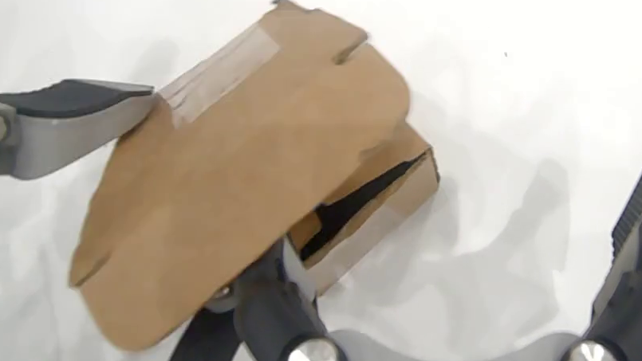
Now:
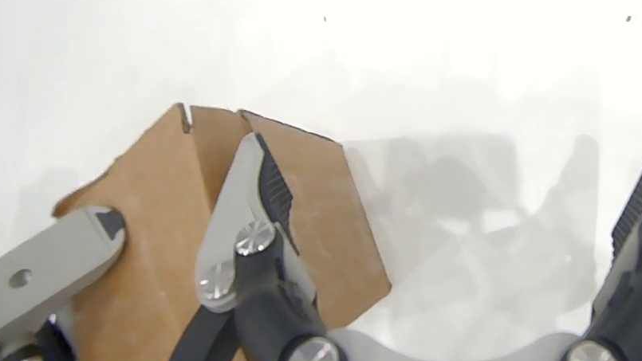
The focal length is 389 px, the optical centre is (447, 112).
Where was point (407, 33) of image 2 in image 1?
[596, 84]
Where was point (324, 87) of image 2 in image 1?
[510, 123]
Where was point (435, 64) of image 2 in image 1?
[626, 119]
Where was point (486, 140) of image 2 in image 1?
out of view
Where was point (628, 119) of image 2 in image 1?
out of view
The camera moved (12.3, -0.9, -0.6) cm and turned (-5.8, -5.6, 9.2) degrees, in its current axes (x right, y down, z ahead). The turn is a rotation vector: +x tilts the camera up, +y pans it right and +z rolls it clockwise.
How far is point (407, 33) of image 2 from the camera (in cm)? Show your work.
In image 1: (596, 84)
Lens distortion: small
Corrected for the turn = (596, 84) rotated by (5.8, 5.6, -9.2) degrees = (634, 14)
Shift in x = 634 - 407 = 227 px
Pixels from centre = 634 - 447 = 187 px
Depth = (focal length * move right - pixels from centre * move ahead) / shift = (389 * 12.3 - 187 * (-0.6)) / 227 = (4784.7 - (-112.2)) / 227 = 4896.9 / 227 = 21.6 cm
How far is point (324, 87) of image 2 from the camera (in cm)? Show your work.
In image 1: (510, 123)
Lens distortion: small
Corrected for the turn = (510, 123) rotated by (5.8, 5.6, -9.2) degrees = (548, 70)
Shift in x = 548 - 324 = 224 px
Pixels from centre = 548 - 447 = 101 px
Depth = (focal length * move right - pixels from centre * move ahead) / shift = (389 * 12.3 - 101 * (-0.6)) / 224 = (4784.7 - (-60.6)) / 224 = 4845.3 / 224 = 21.6 cm
